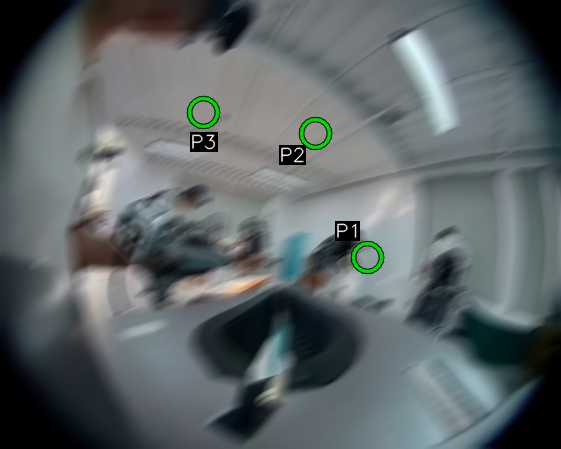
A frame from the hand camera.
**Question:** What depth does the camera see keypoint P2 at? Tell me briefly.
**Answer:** 1.80 m from the camera.

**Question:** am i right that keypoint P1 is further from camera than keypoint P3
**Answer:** Yep.

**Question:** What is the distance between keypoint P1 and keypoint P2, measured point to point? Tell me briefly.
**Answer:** About 2.49 m apart.

